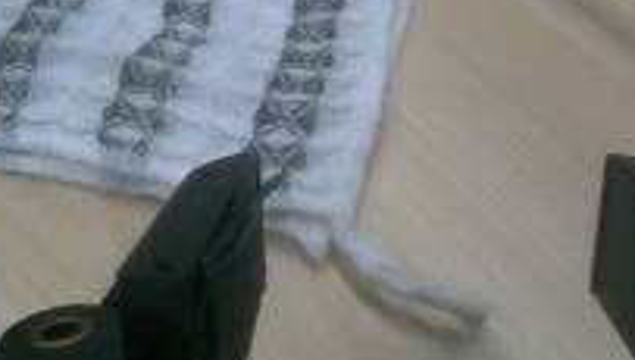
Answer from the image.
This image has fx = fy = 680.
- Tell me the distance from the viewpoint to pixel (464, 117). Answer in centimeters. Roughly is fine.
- 16 centimeters
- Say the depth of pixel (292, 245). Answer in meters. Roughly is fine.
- 0.15 meters
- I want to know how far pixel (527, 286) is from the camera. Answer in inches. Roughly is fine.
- 6 inches
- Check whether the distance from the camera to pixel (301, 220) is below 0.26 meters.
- yes
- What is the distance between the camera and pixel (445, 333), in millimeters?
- 139 millimeters
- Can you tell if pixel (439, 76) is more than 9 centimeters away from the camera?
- yes
